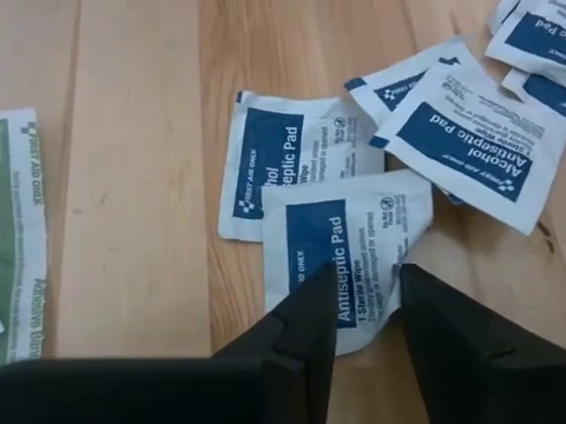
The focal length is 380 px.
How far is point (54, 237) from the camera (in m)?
0.103
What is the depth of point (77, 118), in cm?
11.3
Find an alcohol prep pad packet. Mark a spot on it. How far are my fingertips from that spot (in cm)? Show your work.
Where the fingertips would meet: at (370, 278), depth ≈ 10.9 cm
Alcohol prep pad packet: at (480, 141), depth ≈ 10.6 cm
Ahead = object depth − fingertip depth = 10.6 − 10.9 = -0.3 cm
Right of the fingertips ≈ 3.0 cm
Down from the fingertips ≈ -3.8 cm
Distance = √(ahead² + right² + down²) = √((-0.3)² + 3.0² + (-3.8)²) = 4.9 cm
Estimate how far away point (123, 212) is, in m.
0.105
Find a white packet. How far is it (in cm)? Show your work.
Location: (349, 223)
Edge pixels: (346, 179), (352, 352)
Apparent size = √((352 − 346)² + (352 − 179)²) = 173 px
True size ≈ 4.5 cm
Distance from the camera = focal length × true size / apparent size = 380 × 4.5 / 173 = 9.9 cm
